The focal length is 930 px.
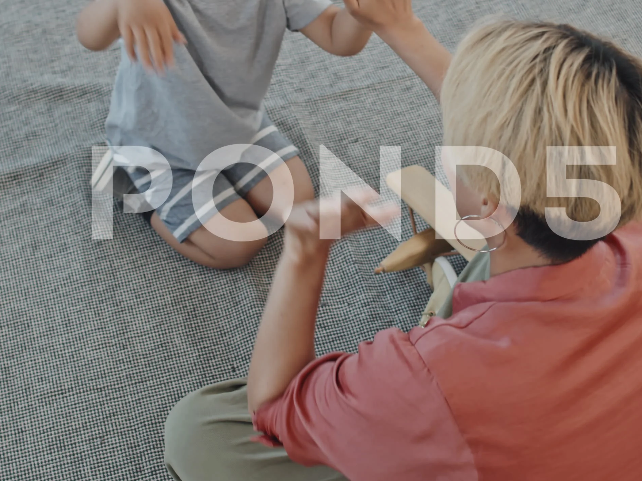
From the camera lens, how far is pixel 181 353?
137cm

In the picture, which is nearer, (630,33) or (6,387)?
(6,387)

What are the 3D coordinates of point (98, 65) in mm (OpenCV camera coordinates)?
(-396, -313, 1661)

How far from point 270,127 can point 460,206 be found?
0.66m

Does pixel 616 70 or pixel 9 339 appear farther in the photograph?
pixel 9 339

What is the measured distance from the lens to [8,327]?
4.56 feet

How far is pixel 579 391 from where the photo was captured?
77 centimetres

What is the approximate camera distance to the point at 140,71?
1280 millimetres

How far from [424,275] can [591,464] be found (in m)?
0.67

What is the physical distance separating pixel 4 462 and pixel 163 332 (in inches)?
10.8

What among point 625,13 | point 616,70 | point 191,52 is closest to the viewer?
point 616,70

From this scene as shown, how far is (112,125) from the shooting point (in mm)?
1391

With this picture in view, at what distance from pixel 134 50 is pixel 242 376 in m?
0.50

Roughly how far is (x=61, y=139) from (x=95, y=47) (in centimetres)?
43

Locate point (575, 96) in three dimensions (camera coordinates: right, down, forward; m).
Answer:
(0.21, -0.12, 0.75)

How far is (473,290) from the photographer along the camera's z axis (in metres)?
0.86

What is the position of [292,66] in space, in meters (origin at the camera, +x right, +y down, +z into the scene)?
(-0.05, -0.32, 1.67)

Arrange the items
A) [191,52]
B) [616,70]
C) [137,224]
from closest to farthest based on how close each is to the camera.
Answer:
[616,70] < [191,52] < [137,224]

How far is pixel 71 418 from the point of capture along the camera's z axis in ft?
4.31

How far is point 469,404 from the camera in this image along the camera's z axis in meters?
0.75

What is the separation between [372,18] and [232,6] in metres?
0.19

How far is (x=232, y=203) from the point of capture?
4.65 feet

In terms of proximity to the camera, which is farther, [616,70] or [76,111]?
[76,111]
